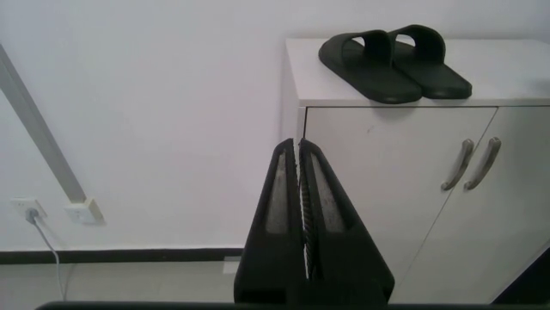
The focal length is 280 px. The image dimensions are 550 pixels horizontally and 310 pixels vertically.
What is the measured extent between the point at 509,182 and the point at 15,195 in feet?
4.119

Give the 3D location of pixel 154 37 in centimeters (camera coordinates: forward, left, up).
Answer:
(60.8, 25.6, 26.5)

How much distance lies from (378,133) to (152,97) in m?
0.542

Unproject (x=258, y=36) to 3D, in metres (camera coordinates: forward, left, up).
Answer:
(0.621, 0.029, 0.272)

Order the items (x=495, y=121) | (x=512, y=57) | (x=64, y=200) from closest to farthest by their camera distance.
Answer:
(x=495, y=121), (x=512, y=57), (x=64, y=200)

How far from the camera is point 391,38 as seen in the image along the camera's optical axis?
431 mm

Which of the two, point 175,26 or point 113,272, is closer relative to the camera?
point 175,26

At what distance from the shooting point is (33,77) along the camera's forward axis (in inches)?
25.38

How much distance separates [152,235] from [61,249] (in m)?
0.344

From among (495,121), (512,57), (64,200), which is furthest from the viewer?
(64,200)

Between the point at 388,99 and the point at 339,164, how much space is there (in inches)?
4.94

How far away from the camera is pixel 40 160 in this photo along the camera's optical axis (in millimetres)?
773

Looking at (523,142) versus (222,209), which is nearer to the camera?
(523,142)

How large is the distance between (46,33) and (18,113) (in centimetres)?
22.0

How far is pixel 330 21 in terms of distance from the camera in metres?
0.614

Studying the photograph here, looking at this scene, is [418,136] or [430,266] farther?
[430,266]

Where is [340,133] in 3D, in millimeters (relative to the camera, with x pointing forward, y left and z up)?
(397, -98, 37)

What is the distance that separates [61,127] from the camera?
28.42 inches

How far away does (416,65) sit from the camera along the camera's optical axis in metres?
0.432

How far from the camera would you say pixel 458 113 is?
39.4 cm

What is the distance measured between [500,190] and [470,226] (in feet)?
0.317

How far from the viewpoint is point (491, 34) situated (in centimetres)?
65.3

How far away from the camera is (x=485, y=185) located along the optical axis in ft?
1.602
